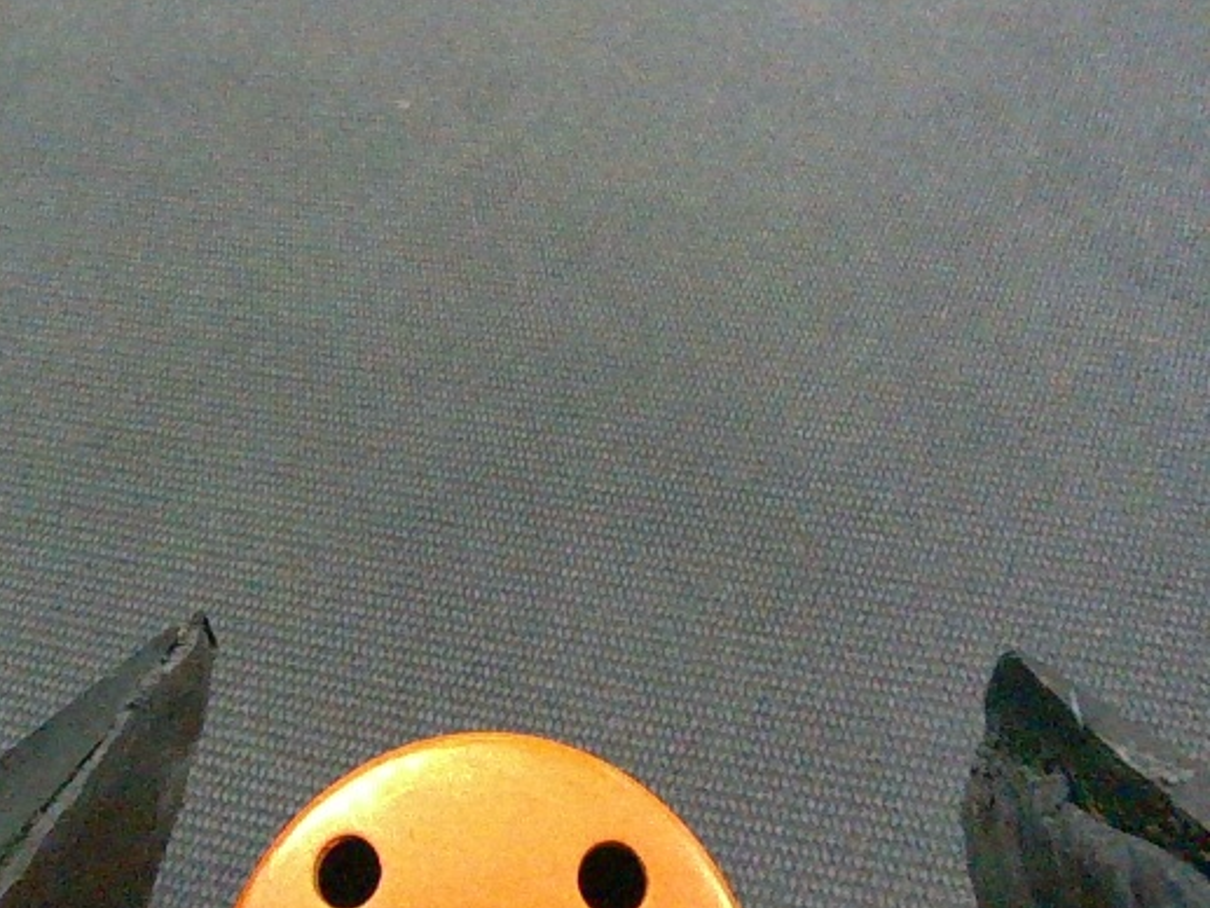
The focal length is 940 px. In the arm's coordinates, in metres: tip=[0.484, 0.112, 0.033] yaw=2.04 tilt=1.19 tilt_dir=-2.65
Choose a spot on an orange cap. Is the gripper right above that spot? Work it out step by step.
Orange cap: at (480, 862)
Spot straight below the gripper: (560, 825)
Error right in the picture ≈ -0.007 m
Error up in the picture ≈ -0.023 m
Picture right, in the arm's axes = (cos(yaw), sin(yaw)) = (cos(2.04), sin(2.04)) = (-0.452, 0.892)
Picture up, in the arm's axes = (-sin(yaw), cos(yaw)) = (-0.892, -0.452)
Move = error right × picture right + error up × picture up = -0.007 × (-0.452, 0.892) + (-0.023) × (-0.892, -0.452) = (0.024, 0.004) m
Goal = tip + move = (0.484, 0.112) + (0.024, 0.004) = (0.508, 0.116) m
Distance to move = √(0.024² + 0.004²) = 0.024 m
Lined up (within 0.02 m)? 0.024 ≥ 0.02, so no
